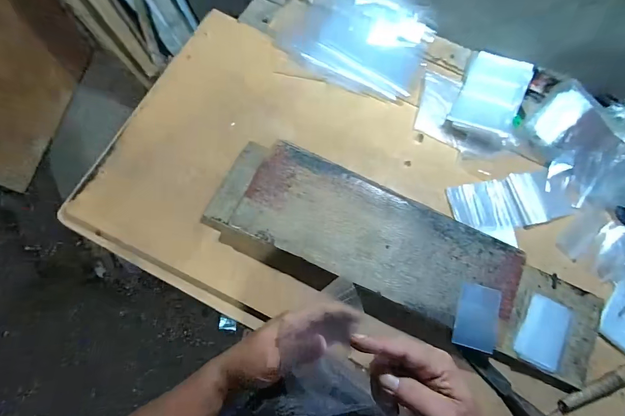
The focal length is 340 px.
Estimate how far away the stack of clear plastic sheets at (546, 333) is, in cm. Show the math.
Edge pixels: (557, 302), (532, 365)
Real size ≈ 11.3 cm
Size in pixels = √((557 − 532)² + (365 − 302)²) = 68 px
Depth = focal length × real size ÷ size in pixels = 340 × 11.3 ÷ 68 = 56.5 cm
